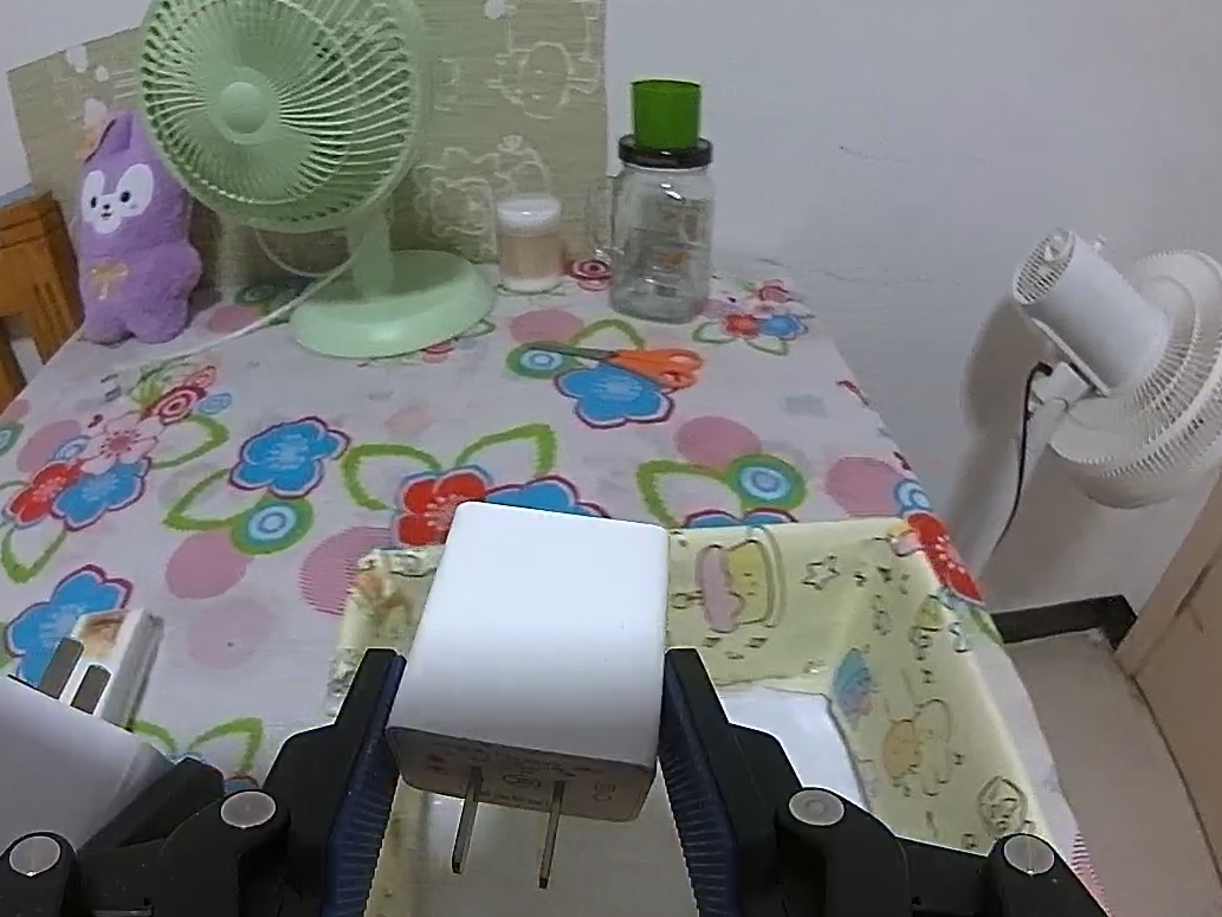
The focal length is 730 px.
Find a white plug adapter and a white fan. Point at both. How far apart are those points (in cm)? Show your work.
White plug adapter: pixel (536, 650), depth: about 10.6 cm
White fan: pixel (1127, 374), depth: about 51.2 cm
Offset across the image: about 58.0 cm
Depth offset = 51.2 - 10.6 = 40.6 cm
Straight-line distance = sqrt(offset across the image^2 + depth offset^2) = sqrt(58.0^2 + 40.6^2) = 70.8 cm
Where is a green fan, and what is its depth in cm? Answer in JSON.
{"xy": [289, 147], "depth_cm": 40.1}
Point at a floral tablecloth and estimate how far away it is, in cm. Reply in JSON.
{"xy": [298, 454], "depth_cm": 44.9}
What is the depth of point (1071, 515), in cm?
92.8
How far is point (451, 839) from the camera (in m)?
0.251
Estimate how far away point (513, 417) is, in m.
0.469
